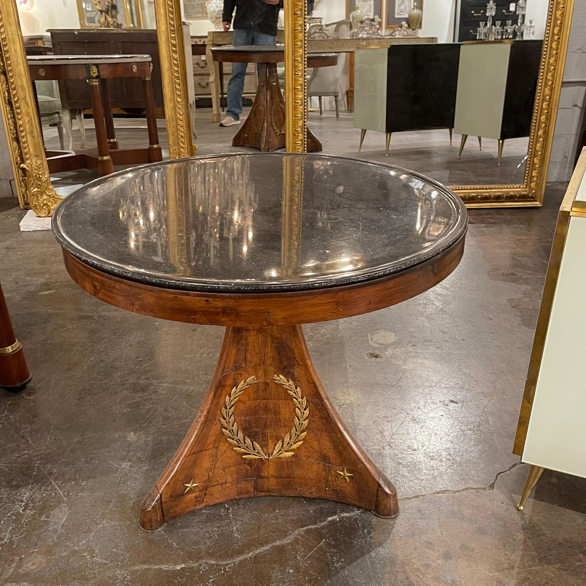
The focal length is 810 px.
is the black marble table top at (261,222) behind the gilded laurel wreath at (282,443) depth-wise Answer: nope
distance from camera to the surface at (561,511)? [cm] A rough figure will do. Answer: Maybe 213 cm.
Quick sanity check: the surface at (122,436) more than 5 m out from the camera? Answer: nope
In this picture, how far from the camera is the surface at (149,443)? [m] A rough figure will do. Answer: 2.46 m from the camera.
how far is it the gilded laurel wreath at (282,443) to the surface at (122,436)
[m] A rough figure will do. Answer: Somewhere around 0.62 m.
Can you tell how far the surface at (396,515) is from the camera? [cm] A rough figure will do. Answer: Looks like 213 cm.
